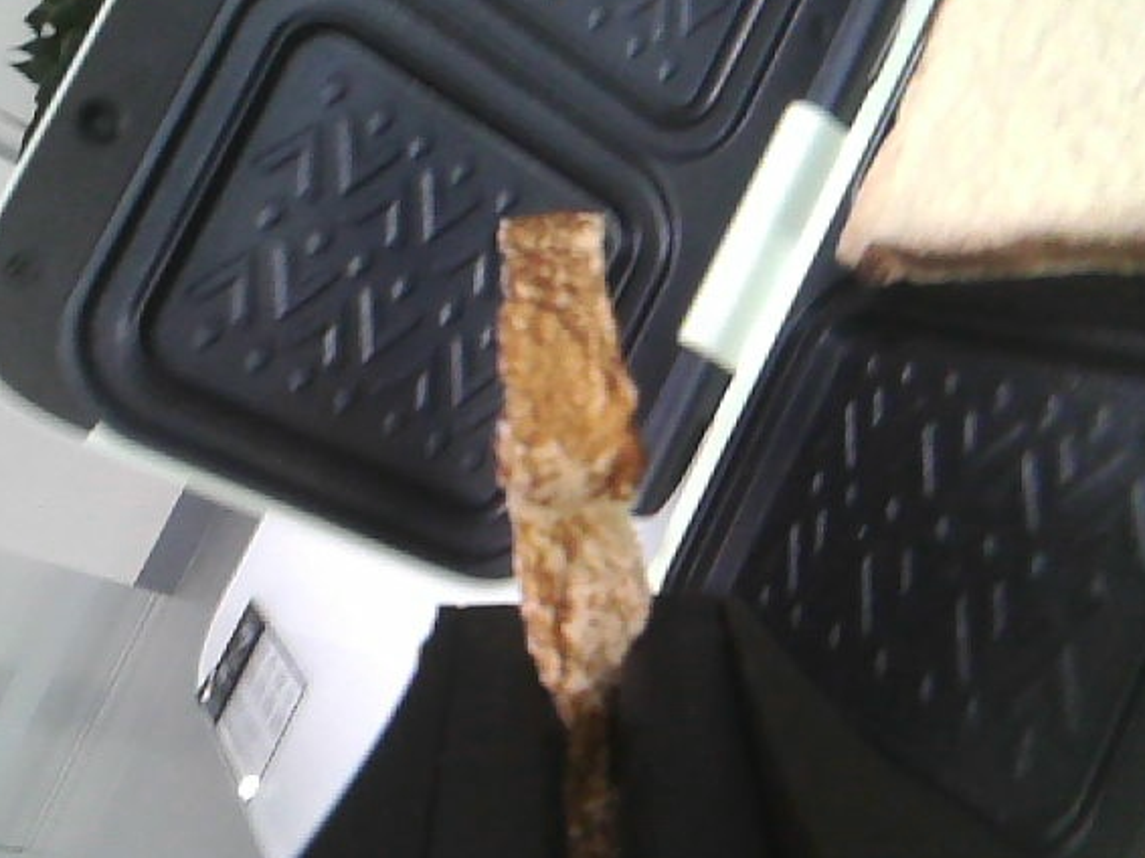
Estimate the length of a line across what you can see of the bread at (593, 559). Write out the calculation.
Actual size: about 1.4 cm
Endpoints: (517, 568), (640, 555)
Size in pixels = sqrt((640 - 517)^2 + (568 - 555)^2) = 124 px
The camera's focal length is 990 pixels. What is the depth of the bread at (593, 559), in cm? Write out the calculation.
Distance from the camera = focal length * actual size / size in pixels = 990 * 1.4 / 124 = 11.2 cm
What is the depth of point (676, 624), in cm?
11.0
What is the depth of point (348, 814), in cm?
8.3
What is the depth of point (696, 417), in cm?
28.7
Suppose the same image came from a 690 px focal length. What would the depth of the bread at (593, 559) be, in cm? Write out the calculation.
Distance from the camera = focal length * actual size / size in pixels = 690 * 1.4 / 124 = 7.8 cm
